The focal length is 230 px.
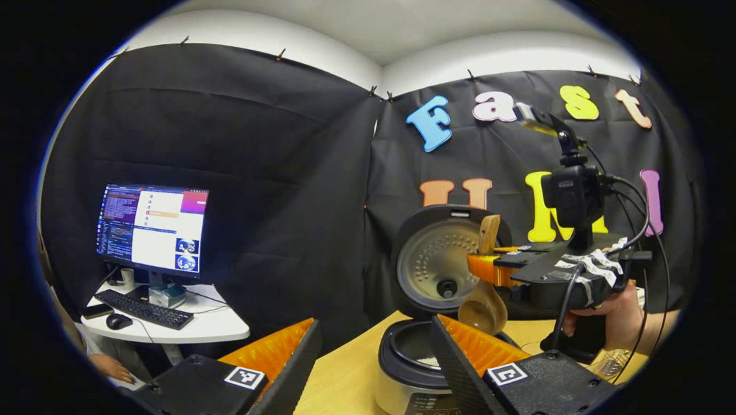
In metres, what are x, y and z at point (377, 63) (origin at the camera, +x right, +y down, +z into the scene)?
(0.076, -1.731, 1.898)

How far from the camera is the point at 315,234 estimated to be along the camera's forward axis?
0.921m

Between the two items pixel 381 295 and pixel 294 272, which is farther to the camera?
pixel 381 295

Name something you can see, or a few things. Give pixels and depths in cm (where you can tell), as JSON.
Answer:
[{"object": "wooden spoon", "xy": [483, 310]}, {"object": "monitor", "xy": [153, 228]}, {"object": "white desk", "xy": [204, 326], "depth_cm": 34.9}, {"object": "keyboard", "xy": [146, 311]}, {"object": "wooden table", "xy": [344, 400]}, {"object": "little white rice", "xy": [428, 360]}]

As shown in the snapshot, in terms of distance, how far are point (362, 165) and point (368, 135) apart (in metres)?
0.219

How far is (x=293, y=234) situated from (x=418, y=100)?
3.399ft

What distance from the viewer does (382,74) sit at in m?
1.905

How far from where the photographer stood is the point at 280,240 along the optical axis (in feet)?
2.707

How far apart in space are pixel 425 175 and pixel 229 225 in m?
0.873

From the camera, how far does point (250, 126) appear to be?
2.475 ft

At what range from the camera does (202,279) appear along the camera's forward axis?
606 mm

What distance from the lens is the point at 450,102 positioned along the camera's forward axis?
3.272 feet

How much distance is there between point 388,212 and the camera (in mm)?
1030

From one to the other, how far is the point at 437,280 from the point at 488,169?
67.3cm

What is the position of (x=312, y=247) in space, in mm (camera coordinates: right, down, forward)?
(-234, 188, 906)

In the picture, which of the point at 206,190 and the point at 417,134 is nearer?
the point at 206,190

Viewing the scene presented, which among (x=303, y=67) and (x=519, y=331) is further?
(x=303, y=67)

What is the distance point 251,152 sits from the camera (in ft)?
2.507
